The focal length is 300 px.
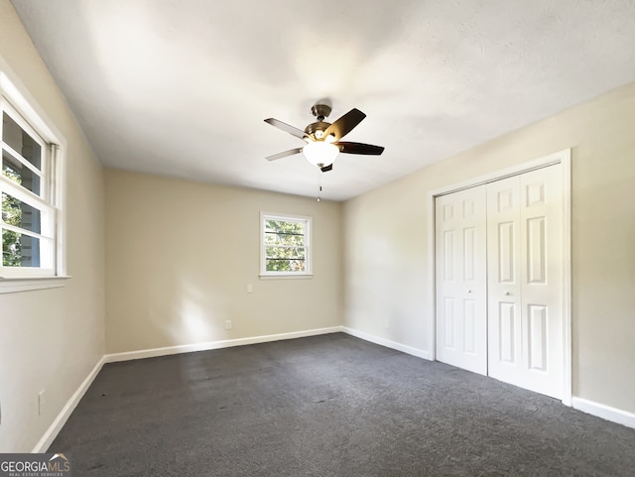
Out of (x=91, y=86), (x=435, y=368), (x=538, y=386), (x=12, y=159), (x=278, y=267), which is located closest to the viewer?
(x=12, y=159)

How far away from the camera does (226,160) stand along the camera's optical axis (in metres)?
3.61

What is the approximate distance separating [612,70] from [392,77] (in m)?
1.50

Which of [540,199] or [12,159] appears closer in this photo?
[12,159]

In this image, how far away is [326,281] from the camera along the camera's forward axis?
5.53 metres

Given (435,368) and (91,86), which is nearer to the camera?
(91,86)

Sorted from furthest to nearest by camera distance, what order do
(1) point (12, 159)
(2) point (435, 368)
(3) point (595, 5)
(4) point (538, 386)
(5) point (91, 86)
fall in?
(2) point (435, 368) → (4) point (538, 386) → (5) point (91, 86) → (1) point (12, 159) → (3) point (595, 5)

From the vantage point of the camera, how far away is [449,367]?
354cm

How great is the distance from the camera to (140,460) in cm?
187

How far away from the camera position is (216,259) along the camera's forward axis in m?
4.56

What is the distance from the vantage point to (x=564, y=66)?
78.1 inches

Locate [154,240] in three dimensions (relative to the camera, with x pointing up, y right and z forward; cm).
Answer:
(-3, -229, 417)

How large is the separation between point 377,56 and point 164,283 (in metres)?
3.87

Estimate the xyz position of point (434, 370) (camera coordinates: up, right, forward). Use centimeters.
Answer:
(-153, 136, 346)

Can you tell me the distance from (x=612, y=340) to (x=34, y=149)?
4.47 m

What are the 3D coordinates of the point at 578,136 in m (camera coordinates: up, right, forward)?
(0.86, 2.20, 2.50)

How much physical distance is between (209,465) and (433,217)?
11.2ft

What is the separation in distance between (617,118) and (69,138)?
4374 mm

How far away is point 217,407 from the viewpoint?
2576mm

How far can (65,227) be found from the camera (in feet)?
7.68

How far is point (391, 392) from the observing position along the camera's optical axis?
2871mm

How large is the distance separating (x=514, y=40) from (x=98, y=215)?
4.33 m

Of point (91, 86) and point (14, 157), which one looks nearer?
point (14, 157)
